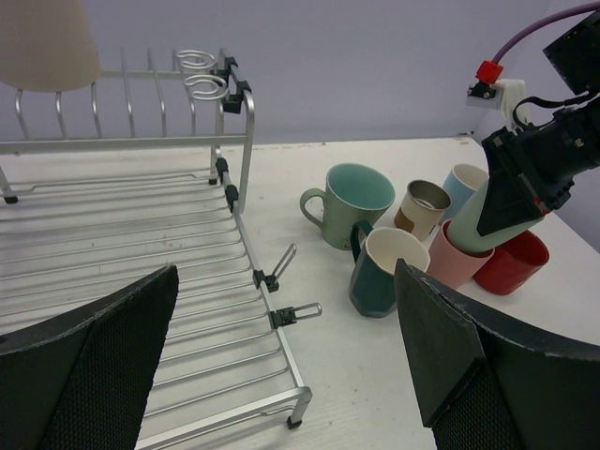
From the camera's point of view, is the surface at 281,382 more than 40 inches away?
No
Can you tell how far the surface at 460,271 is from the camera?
50.9 centimetres, roughly.
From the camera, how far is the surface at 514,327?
It's 7.8 centimetres away.
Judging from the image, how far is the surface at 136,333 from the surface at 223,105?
About 31.8 centimetres apart.
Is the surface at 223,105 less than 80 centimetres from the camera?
Yes
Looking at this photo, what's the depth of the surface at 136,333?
Around 12.3 centimetres.
